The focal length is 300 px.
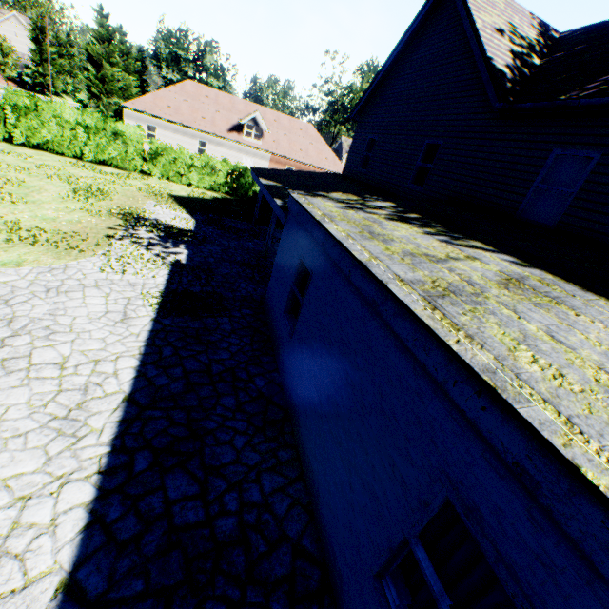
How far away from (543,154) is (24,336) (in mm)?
11543

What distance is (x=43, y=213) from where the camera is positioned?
35.3 ft

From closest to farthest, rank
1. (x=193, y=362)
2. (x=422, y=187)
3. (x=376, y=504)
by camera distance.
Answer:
(x=376, y=504)
(x=193, y=362)
(x=422, y=187)

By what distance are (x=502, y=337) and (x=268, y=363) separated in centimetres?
527

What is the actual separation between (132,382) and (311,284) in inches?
145

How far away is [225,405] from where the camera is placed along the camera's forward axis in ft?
18.4

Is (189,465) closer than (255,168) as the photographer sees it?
Yes

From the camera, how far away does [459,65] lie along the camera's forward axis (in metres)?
9.95

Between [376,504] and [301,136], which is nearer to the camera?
[376,504]

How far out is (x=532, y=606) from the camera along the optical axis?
1.72 meters

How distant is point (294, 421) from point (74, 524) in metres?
3.25

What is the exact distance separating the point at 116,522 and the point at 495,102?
1151 centimetres

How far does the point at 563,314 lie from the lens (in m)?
2.98

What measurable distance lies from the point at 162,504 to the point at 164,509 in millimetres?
68

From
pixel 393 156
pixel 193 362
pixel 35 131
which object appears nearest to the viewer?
pixel 193 362

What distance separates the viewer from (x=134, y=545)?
3.49 meters

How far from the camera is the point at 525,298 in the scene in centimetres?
324

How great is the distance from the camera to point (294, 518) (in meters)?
4.25

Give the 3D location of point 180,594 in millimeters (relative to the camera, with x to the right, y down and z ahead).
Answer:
(-1325, 3091, 3248)

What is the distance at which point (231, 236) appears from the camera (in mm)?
14664

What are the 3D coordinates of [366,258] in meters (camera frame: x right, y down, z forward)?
(0.79, -0.59, 3.88)

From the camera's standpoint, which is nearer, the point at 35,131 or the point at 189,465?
the point at 189,465

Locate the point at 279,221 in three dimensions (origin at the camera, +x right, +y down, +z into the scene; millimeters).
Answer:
(-1705, -5631, 20594)
